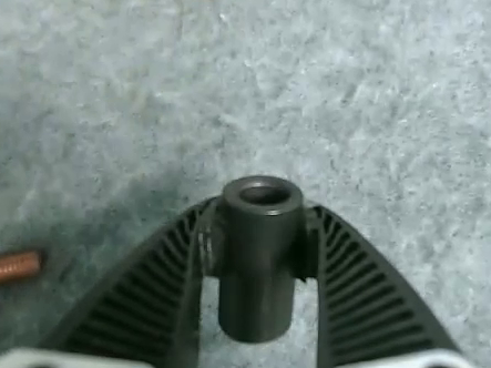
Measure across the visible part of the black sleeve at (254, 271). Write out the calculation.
Physical span ≈ 4.0 cm
Endpoints: (254, 176), (254, 343)
Span in pixels = 343 - 176 = 167 px
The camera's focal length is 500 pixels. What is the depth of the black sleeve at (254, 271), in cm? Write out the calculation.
Depth = focal length × physical span / span in pixels = 500 × 4.0 / 167 = 12.0 cm
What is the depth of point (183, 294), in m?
0.092
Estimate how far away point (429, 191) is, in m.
0.185
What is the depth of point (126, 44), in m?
0.216
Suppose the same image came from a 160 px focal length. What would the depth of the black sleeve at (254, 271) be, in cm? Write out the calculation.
Depth = focal length × physical span / span in pixels = 160 × 4.0 / 167 = 3.8 cm
